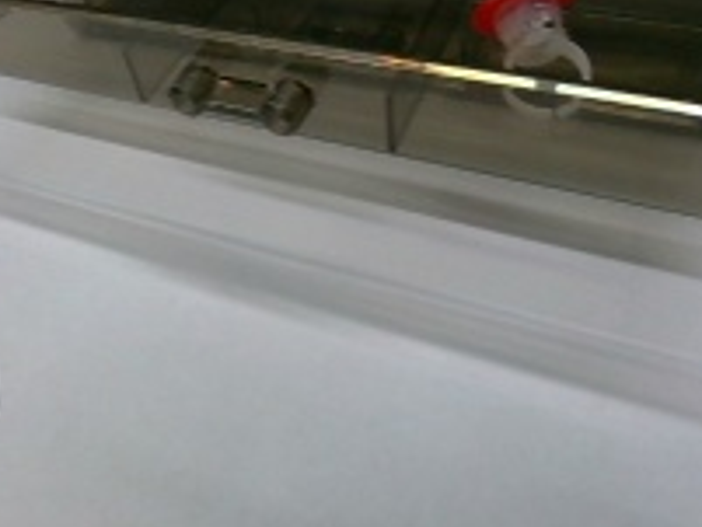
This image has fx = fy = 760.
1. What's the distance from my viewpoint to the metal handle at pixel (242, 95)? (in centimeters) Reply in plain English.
The camera sees the metal handle at pixel (242, 95) at a depth of 17.8 centimeters.
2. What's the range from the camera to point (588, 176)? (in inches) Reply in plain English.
The range from the camera to point (588, 176) is 6.4 inches.
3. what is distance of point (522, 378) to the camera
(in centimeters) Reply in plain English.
From where the picture was taken, point (522, 378) is about 17.9 centimeters away.
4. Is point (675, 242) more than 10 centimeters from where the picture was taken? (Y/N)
Y.
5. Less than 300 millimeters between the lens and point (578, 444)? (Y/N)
Y.
